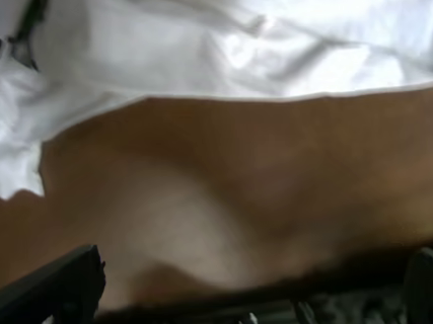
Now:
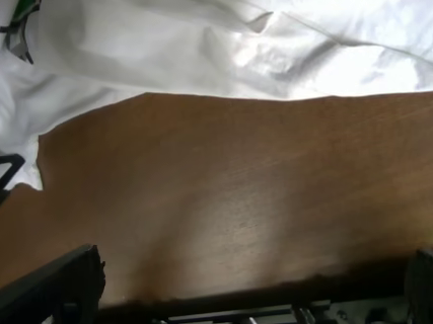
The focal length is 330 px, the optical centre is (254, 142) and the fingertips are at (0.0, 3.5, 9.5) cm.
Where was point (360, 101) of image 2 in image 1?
[352, 102]
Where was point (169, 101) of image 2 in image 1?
[169, 106]
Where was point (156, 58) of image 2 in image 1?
[157, 63]
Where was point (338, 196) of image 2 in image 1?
[332, 193]
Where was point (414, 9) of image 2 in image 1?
[397, 12]
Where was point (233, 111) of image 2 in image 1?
[230, 115]
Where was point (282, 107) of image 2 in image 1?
[278, 110]
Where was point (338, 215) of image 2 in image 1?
[332, 210]
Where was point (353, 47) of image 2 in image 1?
[343, 48]
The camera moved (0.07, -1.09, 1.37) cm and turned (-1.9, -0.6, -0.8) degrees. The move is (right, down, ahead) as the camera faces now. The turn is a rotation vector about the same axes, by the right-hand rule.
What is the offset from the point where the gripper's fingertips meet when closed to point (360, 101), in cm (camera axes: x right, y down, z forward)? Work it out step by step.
In image 1: (352, 102)
Lens distortion: small
With the camera's turn undone = (352, 102) rotated by (1.9, 0.6, 0.8) degrees = (357, 92)
Shift in y = 92 - 101 = -9 px, too small to triangulate
Depth by eye ≈ 24.8 cm
Right of the camera = (x - centre x) × depth / focal length = (360 - 254) × 24.8 / 330 = 8.0 cm
Down from the camera = (y - centre y) × depth / focal length = (101 - 142) × 24.8 / 330 = -3.1 cm
From the fingertips = (right, down, depth) - fingertips = (8.0, -3.1, 24.8) - (0.0, 3.5, 9.5) = (8.0, -6.6, 15.3) cm
Between the fingers? no
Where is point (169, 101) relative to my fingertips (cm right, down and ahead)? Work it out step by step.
In image 1: (169, 106)
Lens distortion: small
With the camera's turn undone = (169, 106) rotated by (1.9, 0.6, 0.8) degrees = (173, 94)
Shift in y = 94 - 101 = -7 px, too small to triangulate
Depth by eye ≈ 31.7 cm
Right of the camera = (x - centre x) × depth / focal length = (169 - 254) × 31.7 / 330 = -8.2 cm
Down from the camera = (y - centre y) × depth / focal length = (101 - 142) × 31.7 / 330 = -3.9 cm
From the fingertips = (right, down, depth) - fingertips = (-8.2, -3.9, 31.7) - (0.0, 3.5, 9.5) = (-8.2, -7.4, 22.2) cm
Between the fingers? no
